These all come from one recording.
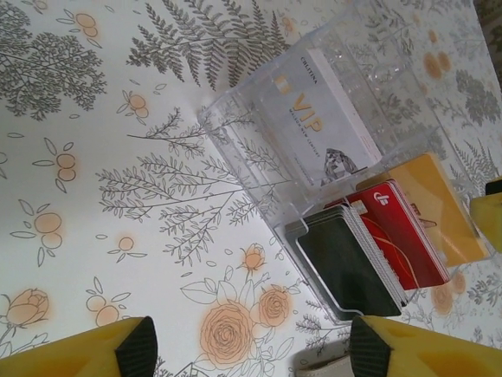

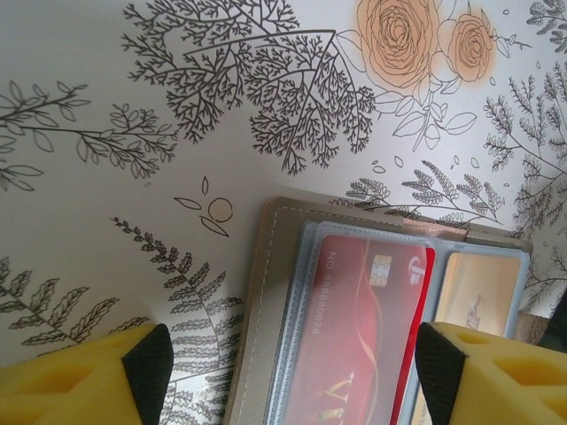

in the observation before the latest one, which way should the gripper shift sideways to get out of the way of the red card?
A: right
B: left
B
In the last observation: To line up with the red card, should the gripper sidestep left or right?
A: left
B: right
B
